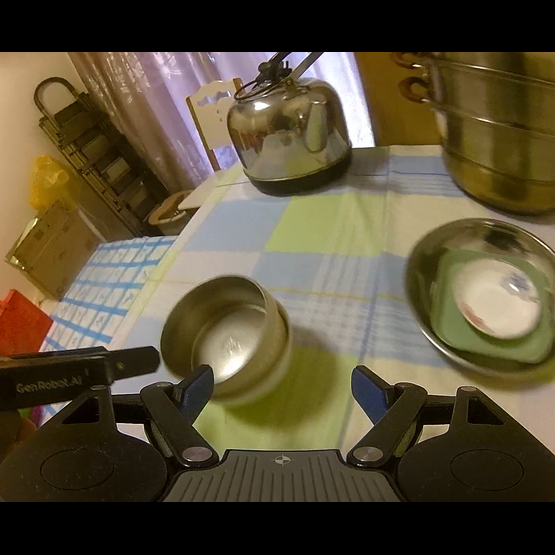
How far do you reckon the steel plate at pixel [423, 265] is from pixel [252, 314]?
It comes to 193 mm.
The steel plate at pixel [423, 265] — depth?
I'd estimate 294 mm.
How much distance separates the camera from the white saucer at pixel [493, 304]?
The depth is 248 mm.
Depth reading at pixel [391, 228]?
386 mm, roughly.
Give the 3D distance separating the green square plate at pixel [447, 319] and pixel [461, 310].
Estimated: 20 mm.
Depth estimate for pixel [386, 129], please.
536 mm, roughly.
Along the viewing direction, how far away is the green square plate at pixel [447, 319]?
Around 262 mm.
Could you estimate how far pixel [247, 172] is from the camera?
That's 552 mm.
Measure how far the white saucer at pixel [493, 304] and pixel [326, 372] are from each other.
Estimated: 198 mm.
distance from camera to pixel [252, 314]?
Looks like 295 mm.
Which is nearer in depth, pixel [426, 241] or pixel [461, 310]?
Pixel [461, 310], I think.
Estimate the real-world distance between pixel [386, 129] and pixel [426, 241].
About 363 mm.
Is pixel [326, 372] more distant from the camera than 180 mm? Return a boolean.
True
